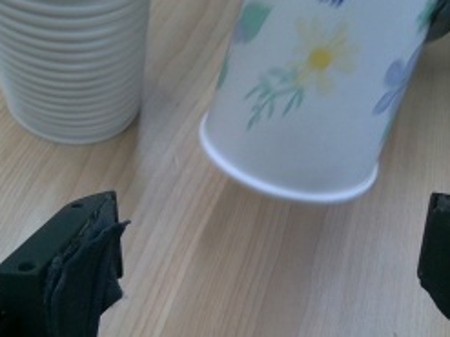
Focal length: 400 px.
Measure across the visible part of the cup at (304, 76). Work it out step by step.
True size ≈ 5.7 cm
Edges: (228, 50), (397, 108)
Size in the image = √((397 - 228)² + (108 - 50)²) = 179 px
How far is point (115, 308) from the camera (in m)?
0.178
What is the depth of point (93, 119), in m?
0.196
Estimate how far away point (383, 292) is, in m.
0.217
